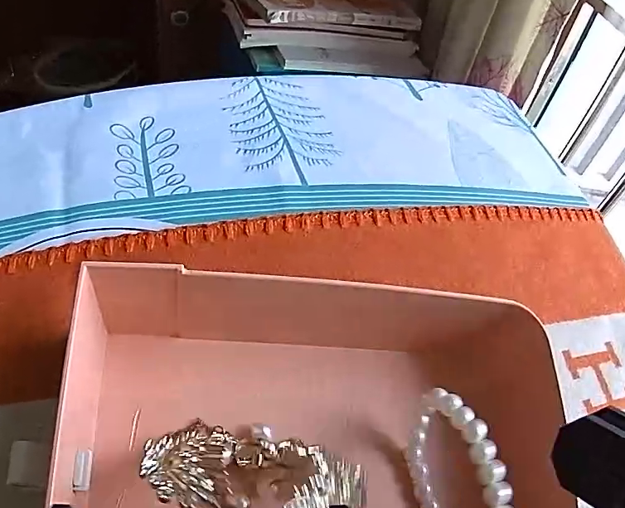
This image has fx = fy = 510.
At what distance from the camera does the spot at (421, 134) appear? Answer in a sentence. The camera sees the spot at (421, 134) at a depth of 0.329 m.
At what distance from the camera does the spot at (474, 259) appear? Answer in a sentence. The camera sees the spot at (474, 259) at a depth of 0.267 m.
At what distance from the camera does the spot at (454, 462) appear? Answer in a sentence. The camera sees the spot at (454, 462) at a depth of 0.192 m.
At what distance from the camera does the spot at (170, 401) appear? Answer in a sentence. The camera sees the spot at (170, 401) at a depth of 0.182 m.
